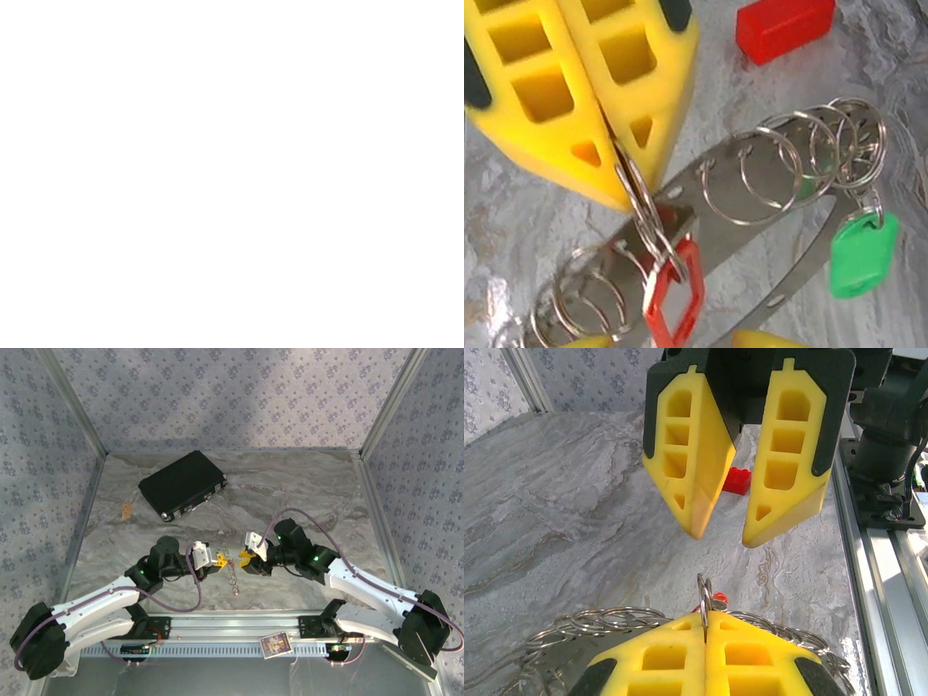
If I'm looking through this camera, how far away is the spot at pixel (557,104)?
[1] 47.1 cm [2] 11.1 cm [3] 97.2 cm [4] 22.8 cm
[2] 11.1 cm
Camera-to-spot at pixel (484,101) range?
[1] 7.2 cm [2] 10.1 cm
[2] 10.1 cm
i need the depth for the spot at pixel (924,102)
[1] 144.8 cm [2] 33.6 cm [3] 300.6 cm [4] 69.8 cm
[2] 33.6 cm
